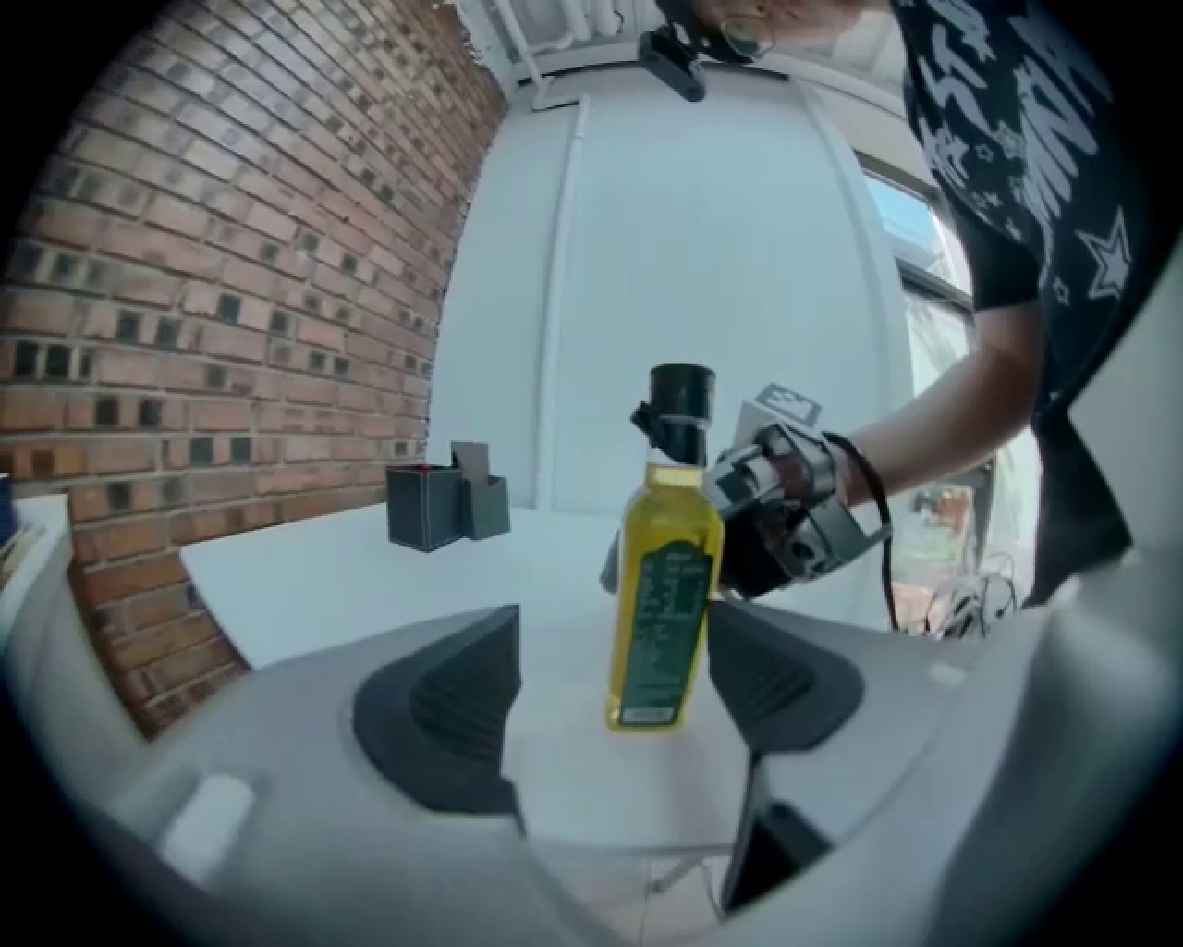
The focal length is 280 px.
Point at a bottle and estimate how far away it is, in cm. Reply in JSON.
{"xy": [671, 533], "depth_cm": 11.5}
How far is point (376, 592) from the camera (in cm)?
22.9
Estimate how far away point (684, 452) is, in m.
0.12
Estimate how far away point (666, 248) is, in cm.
61.4
